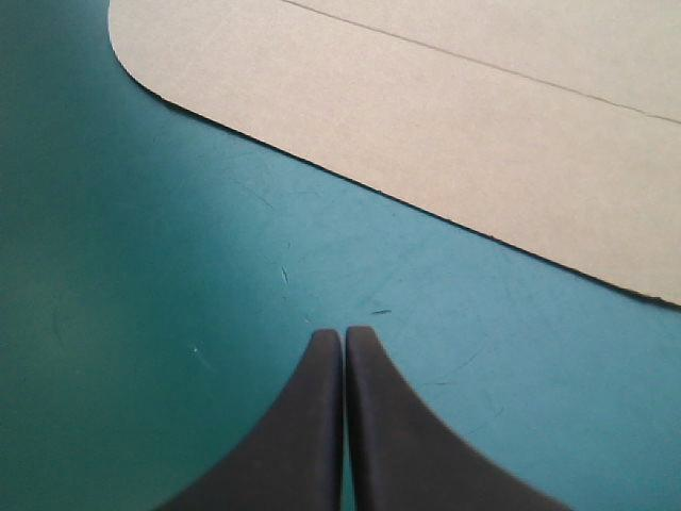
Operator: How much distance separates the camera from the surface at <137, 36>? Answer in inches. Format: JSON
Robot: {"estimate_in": 13.9}
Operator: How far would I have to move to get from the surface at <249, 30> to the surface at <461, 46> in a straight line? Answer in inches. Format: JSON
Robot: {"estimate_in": 5.4}
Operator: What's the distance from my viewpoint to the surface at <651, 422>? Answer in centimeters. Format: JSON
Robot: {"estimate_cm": 23.0}
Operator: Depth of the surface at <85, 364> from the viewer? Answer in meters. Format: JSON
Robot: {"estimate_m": 0.261}
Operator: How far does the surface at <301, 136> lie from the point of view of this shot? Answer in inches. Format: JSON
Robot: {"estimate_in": 12.1}
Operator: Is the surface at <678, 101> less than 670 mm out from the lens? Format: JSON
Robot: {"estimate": true}
